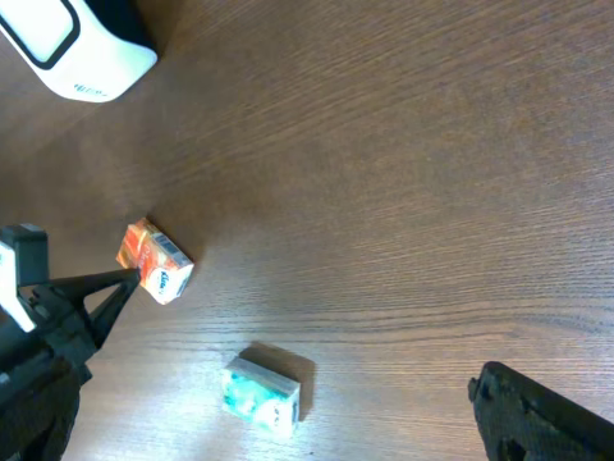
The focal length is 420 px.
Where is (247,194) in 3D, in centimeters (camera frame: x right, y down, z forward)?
(-5.1, -3.1, 35.0)

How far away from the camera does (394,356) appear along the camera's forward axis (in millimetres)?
332

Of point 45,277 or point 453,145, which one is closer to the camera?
point 453,145

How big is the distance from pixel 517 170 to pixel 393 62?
4.00 inches

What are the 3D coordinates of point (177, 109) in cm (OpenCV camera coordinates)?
(-11.5, -10.7, 35.8)

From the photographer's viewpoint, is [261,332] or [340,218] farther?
[261,332]

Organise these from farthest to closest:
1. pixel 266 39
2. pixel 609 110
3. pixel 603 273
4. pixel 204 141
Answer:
pixel 204 141
pixel 266 39
pixel 603 273
pixel 609 110

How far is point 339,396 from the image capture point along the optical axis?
369mm

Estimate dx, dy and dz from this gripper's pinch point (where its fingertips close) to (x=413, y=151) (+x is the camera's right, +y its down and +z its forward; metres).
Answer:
(0.077, -0.087, 0.185)

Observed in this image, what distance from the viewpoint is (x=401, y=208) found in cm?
29.5

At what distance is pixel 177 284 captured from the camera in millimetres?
400

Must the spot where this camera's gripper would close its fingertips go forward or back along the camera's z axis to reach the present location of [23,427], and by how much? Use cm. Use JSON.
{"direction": "back", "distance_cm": 2.3}

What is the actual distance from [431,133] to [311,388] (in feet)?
0.805

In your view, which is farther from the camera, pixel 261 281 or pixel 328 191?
pixel 261 281

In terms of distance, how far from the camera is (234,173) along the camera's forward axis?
350 mm

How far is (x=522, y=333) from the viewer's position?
0.932ft

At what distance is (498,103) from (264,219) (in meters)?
0.190

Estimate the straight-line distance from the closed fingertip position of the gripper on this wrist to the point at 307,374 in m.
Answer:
0.300

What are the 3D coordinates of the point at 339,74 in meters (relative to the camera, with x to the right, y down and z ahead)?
(0.022, -0.107, 0.287)

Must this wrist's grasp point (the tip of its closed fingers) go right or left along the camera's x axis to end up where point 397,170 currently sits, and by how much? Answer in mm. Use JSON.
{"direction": "right", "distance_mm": 68}

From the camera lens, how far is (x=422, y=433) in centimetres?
34.2

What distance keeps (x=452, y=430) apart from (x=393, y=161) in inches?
8.37

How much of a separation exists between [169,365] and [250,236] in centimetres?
21.5

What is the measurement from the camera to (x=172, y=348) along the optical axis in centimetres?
45.8

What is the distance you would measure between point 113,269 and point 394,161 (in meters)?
0.347

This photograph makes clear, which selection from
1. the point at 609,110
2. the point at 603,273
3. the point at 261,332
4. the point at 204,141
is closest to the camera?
the point at 609,110

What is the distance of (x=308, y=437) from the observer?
0.401 m
